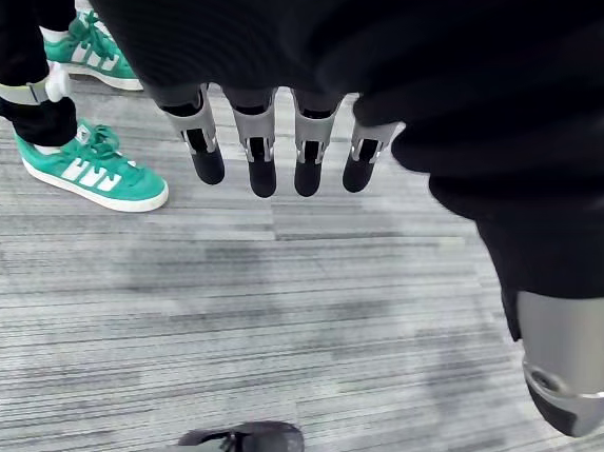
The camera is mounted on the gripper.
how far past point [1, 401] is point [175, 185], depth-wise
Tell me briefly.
8.3 in behind.
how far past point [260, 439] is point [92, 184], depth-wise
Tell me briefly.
4.1 in behind.
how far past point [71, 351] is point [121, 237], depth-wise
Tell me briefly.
3.7 in behind.
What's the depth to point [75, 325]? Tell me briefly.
I'd estimate 20.7 in.
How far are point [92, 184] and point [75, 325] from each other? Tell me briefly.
I'd say 9.4 in.
